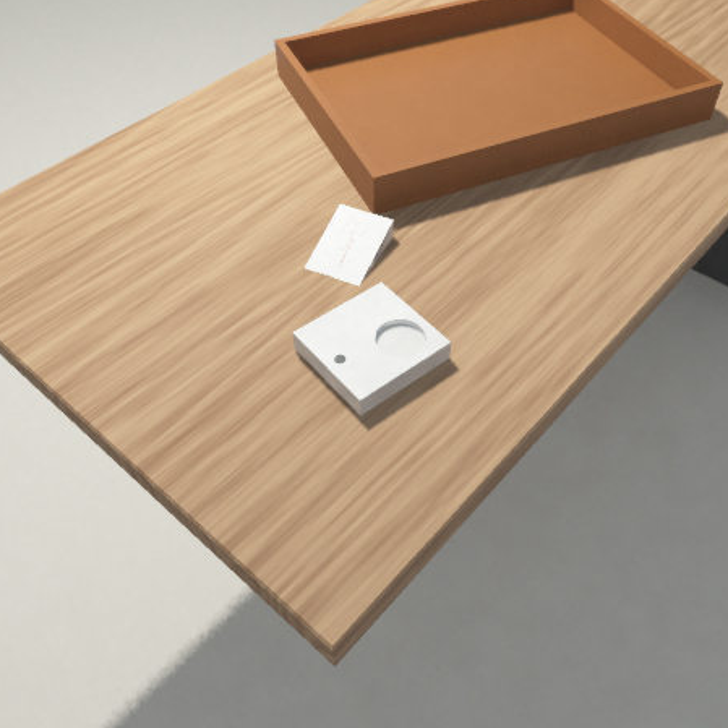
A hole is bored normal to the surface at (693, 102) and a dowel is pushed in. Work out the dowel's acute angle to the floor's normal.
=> 90°
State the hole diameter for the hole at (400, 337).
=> 0.04 metres
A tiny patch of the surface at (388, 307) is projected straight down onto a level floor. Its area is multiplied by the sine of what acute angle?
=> 90°
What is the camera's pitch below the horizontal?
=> 50°
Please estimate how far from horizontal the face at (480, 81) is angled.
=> 0°
